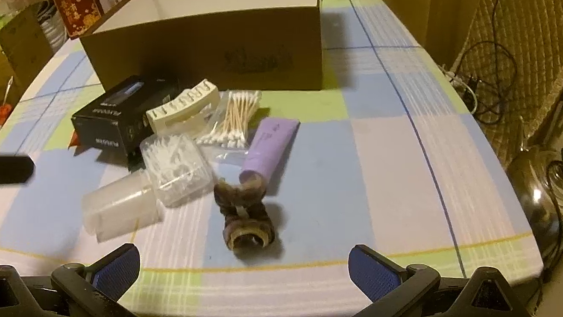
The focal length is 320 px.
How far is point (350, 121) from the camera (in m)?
0.351
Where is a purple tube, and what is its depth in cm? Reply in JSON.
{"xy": [274, 131], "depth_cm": 33.5}
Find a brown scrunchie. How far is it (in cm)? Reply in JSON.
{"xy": [248, 226], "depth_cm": 23.7}
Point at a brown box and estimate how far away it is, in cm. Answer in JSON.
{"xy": [244, 25], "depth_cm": 34.6}
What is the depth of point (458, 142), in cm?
29.9
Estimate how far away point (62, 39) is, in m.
1.474
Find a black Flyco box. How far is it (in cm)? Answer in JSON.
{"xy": [113, 122], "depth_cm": 31.7}
